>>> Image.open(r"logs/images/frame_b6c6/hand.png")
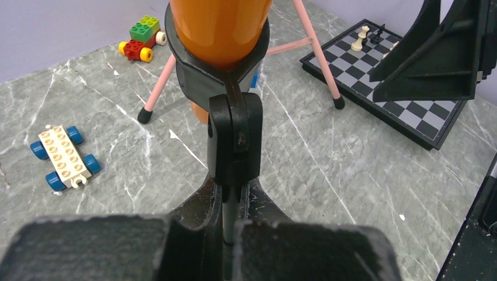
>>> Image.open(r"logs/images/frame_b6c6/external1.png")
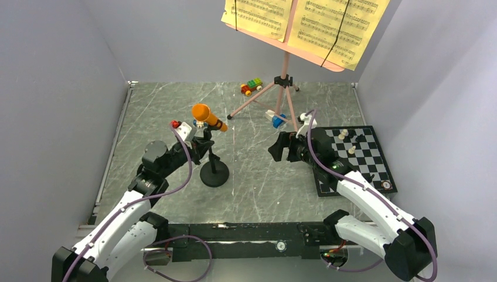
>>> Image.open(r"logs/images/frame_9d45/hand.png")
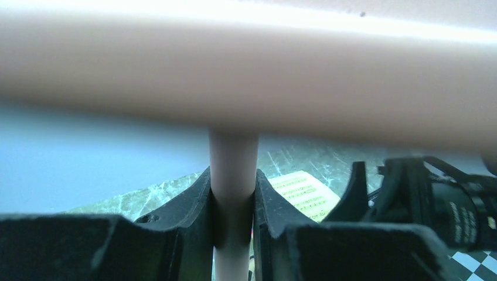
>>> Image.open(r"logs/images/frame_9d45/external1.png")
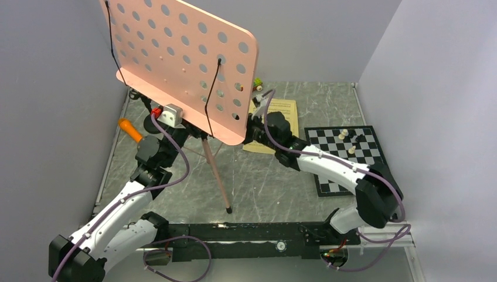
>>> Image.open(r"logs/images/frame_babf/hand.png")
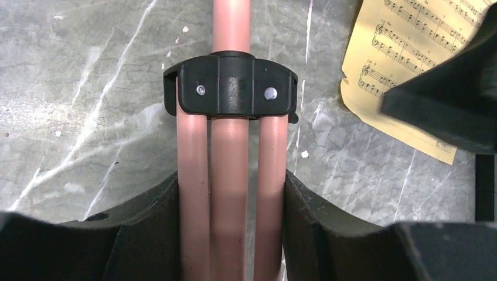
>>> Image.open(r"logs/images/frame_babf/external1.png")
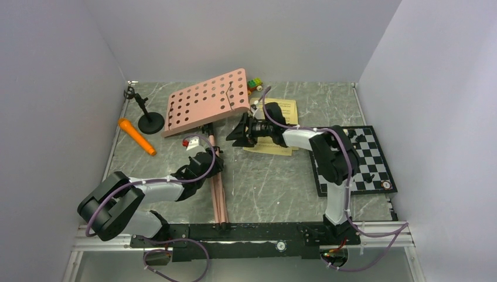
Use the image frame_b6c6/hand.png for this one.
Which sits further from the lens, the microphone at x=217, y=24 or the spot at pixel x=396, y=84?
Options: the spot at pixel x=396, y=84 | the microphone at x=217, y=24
the spot at pixel x=396, y=84
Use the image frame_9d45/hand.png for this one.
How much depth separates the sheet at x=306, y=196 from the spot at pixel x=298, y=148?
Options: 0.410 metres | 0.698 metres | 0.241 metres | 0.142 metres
0.241 metres
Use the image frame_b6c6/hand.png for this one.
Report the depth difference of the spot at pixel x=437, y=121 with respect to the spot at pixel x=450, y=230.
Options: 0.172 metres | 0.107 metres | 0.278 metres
0.107 metres
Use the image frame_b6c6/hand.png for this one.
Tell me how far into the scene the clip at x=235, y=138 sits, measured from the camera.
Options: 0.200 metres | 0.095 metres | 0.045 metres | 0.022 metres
0.095 metres
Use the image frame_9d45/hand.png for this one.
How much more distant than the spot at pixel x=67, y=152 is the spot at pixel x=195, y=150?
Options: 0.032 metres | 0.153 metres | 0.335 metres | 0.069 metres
0.153 metres
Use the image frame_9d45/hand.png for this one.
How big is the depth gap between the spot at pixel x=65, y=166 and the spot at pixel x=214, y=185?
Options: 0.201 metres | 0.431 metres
0.431 metres
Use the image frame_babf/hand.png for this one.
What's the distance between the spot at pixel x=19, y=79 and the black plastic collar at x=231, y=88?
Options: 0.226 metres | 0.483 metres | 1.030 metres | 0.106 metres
0.106 metres
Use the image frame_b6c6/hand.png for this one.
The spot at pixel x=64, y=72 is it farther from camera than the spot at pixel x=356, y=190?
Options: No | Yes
Yes
